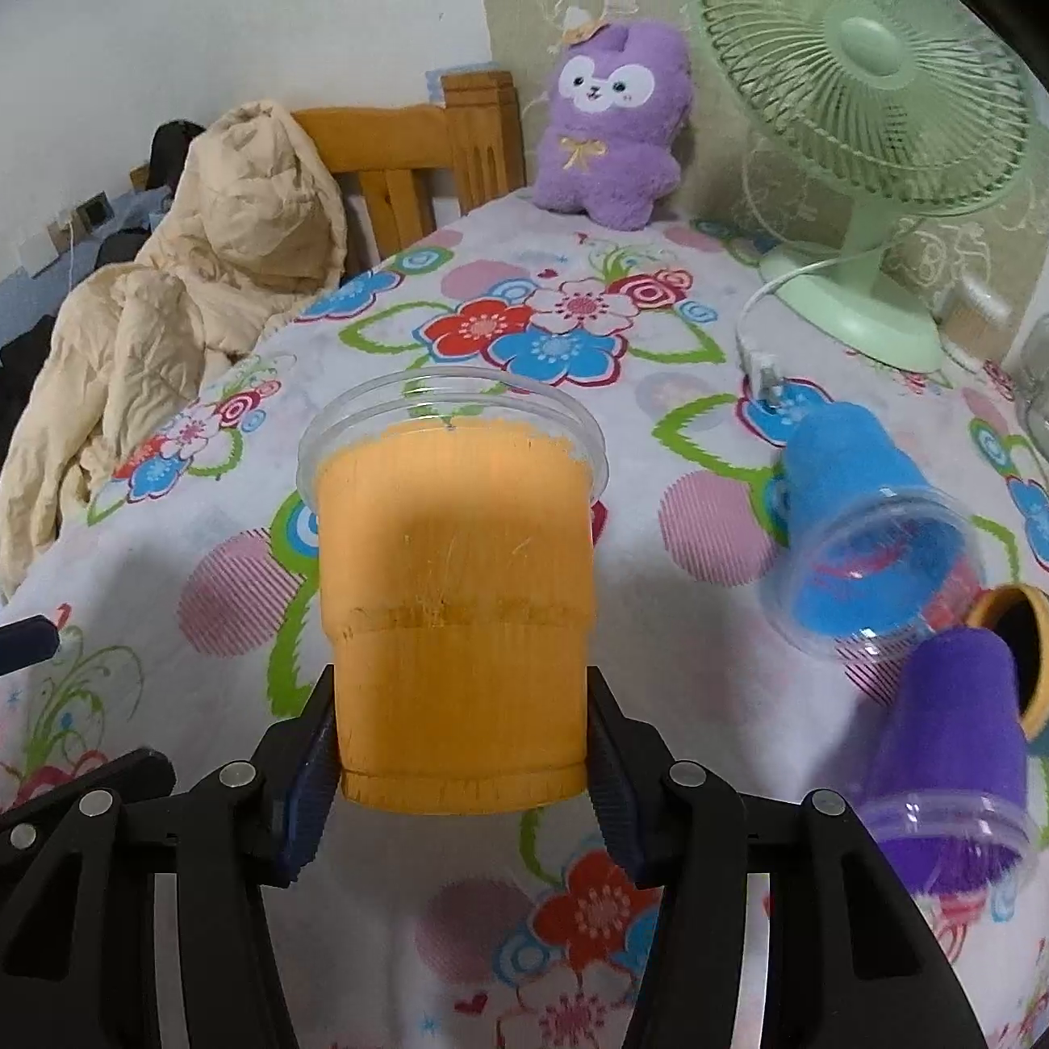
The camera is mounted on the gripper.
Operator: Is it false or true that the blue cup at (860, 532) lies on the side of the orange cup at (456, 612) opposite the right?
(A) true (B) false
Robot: B
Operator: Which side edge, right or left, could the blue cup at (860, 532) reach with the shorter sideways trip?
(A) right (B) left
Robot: A
